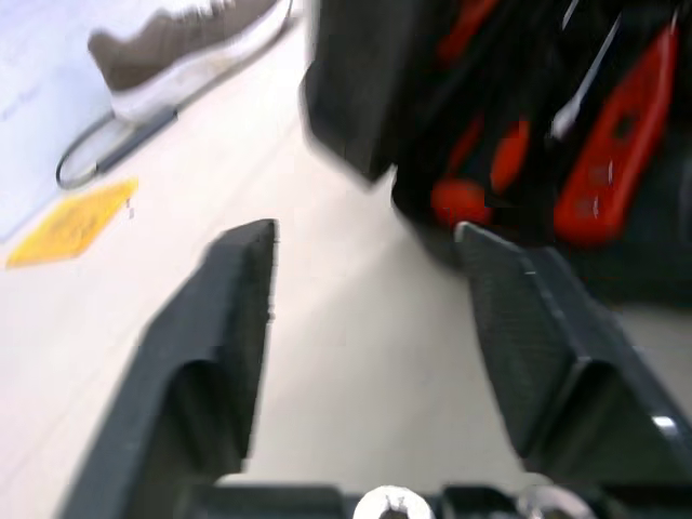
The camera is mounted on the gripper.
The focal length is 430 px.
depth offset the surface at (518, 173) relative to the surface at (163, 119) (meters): -0.383
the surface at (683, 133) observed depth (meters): 0.137
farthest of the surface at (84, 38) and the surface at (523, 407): surface at (84, 38)
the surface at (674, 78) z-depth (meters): 0.143
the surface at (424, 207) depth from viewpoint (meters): 0.165
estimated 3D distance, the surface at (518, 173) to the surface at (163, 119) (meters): 0.507
